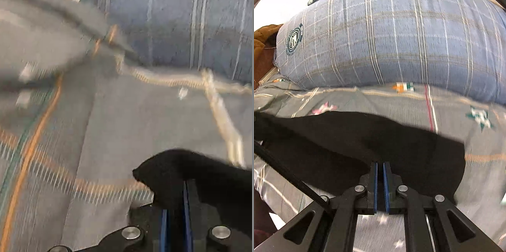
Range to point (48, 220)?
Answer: 6.9 inches.
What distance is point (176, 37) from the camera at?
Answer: 14.8 inches.
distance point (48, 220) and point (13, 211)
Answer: 1.3 inches.
